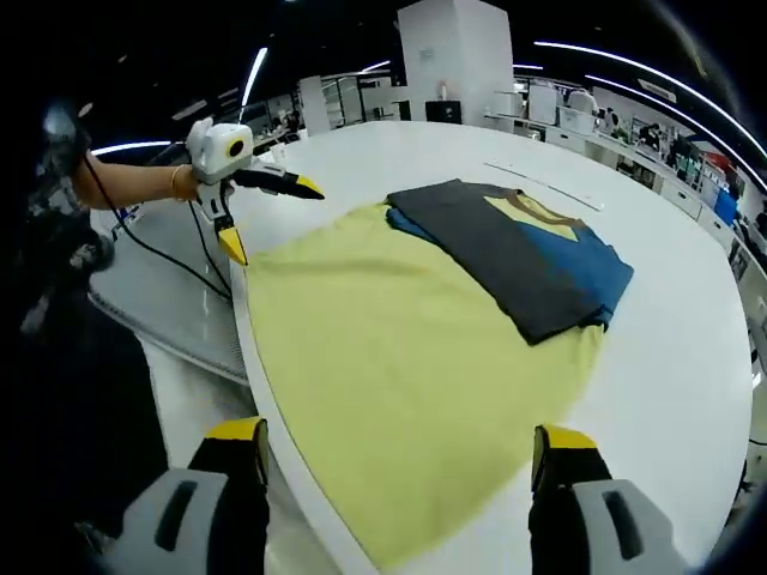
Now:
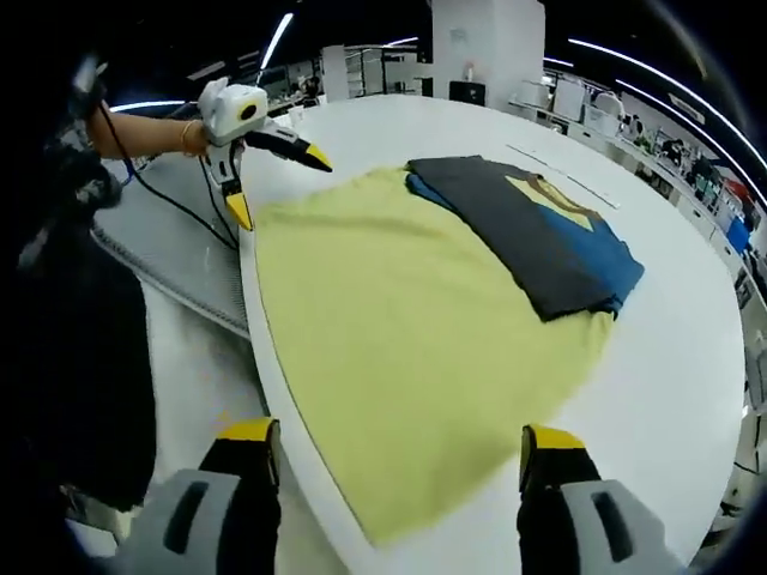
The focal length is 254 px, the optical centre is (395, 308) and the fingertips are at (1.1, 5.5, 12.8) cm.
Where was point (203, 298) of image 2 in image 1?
[202, 352]
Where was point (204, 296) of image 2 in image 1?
[203, 350]
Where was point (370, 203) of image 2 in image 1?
[352, 243]
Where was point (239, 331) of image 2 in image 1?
[238, 379]
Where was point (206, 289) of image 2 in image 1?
[205, 342]
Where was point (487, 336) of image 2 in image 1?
[474, 366]
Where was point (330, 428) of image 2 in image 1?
[329, 467]
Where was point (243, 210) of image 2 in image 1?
[237, 243]
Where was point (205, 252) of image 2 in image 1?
[200, 305]
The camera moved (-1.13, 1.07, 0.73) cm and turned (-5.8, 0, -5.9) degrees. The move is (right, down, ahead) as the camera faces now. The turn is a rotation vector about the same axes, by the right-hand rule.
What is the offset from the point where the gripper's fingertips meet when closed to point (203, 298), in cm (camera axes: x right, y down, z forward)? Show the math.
Match in image 1: (202, 352)
Lens distortion: too large to triangulate
Depth ≈ 16.2 cm
Right of the camera ≈ -15.6 cm
Down from the camera ≈ -0.8 cm
From the fingertips = (right, down, depth) - fingertips = (-15.6, -0.8, 16.2) - (1.1, 5.5, 12.8) = (-16.7, -6.3, 3.4) cm
Between the fingers? no
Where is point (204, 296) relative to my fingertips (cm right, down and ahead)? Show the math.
Match in image 1: (203, 350)
Lens distortion: too large to triangulate
Depth ≈ 16.5 cm
Right of the camera ≈ -15.8 cm
Down from the camera ≈ -1.0 cm
From the fingertips = (right, down, depth) - fingertips = (-15.8, -1.0, 16.5) - (1.1, 5.5, 12.8) = (-16.9, -6.5, 3.7) cm
Between the fingers? no
